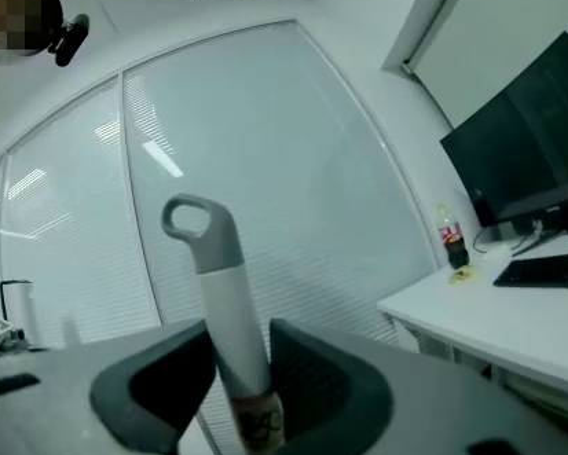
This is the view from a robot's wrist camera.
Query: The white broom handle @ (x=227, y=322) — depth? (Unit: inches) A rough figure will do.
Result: 3
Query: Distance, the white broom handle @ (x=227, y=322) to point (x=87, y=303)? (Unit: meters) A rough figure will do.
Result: 1.08
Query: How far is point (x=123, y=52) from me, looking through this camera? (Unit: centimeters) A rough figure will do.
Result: 86
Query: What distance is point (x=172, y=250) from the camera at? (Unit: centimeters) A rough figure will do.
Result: 74
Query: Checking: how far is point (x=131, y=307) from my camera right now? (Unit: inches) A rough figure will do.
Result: 27
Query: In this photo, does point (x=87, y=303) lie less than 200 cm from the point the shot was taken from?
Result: Yes
